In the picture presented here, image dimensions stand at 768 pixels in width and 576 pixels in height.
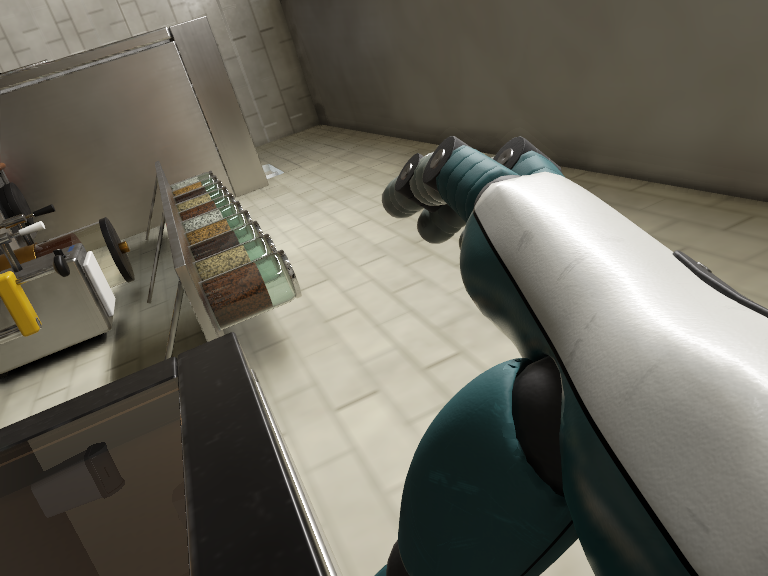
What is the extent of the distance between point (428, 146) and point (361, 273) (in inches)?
54.02

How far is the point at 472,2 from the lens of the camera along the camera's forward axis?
212.0cm

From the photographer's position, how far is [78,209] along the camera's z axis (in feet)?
9.476

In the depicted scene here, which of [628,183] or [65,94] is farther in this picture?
[65,94]

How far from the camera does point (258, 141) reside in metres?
4.618

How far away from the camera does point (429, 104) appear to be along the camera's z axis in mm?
2767

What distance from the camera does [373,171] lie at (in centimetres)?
274.6

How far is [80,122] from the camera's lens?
2.797 metres

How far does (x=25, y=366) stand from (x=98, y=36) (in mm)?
3065

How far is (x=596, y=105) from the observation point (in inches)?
68.59

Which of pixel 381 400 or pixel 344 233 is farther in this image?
pixel 344 233

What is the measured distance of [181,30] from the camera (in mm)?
2833

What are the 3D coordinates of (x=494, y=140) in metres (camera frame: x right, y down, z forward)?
(0.402, -0.537, 2.354)

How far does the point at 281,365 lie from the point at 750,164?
106.3 centimetres

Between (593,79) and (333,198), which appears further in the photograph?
(333,198)

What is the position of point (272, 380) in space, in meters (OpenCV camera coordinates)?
(-0.220, 0.182, 1.275)

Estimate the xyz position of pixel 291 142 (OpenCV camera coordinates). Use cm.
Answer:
(-61.6, -96.9, 430.5)

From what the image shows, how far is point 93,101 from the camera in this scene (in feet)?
9.161

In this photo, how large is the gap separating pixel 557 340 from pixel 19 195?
2.815 metres

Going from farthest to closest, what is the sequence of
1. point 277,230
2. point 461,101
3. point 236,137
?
1. point 236,137
2. point 461,101
3. point 277,230

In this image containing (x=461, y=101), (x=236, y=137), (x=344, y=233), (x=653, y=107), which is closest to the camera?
(x=653, y=107)

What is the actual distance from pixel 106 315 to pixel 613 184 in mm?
1404

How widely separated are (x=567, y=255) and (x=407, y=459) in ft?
2.822
